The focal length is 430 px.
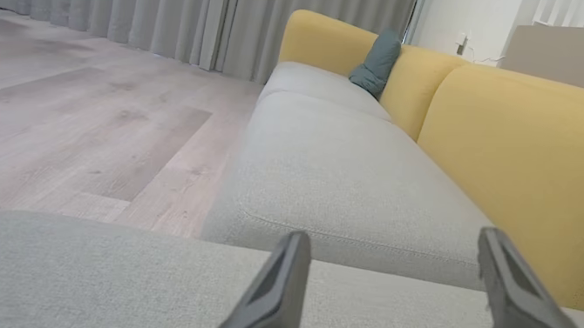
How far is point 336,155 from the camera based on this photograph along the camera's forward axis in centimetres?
92.5

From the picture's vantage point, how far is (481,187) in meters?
1.038

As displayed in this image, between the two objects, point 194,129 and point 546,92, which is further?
point 194,129

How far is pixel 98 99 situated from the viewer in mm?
2173

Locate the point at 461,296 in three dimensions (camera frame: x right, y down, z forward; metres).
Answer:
(0.201, 0.159, 0.475)

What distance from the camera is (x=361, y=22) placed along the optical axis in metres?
3.699

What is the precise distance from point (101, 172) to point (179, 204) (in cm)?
26.7

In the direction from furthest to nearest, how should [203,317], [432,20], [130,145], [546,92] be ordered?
[432,20]
[130,145]
[546,92]
[203,317]

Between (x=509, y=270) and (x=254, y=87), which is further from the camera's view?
(x=254, y=87)

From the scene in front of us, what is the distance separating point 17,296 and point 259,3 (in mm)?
3610

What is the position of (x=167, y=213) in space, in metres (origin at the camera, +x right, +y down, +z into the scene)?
(-0.339, 0.143, 1.290)

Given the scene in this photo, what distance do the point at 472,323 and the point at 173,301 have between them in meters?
0.288

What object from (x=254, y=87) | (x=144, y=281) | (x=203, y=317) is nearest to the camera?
(x=203, y=317)

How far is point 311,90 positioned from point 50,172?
923 mm

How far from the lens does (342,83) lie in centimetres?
234.1

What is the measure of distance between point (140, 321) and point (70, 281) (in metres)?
0.075

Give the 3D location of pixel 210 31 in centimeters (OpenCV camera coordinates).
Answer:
(-61.2, -103.4, 368.5)

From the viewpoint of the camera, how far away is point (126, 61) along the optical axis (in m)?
3.203

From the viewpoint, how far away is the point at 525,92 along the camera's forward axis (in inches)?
39.30

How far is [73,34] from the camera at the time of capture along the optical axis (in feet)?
11.764

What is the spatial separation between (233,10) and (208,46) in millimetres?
351

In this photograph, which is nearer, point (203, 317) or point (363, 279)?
point (203, 317)

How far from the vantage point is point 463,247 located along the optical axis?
0.680m
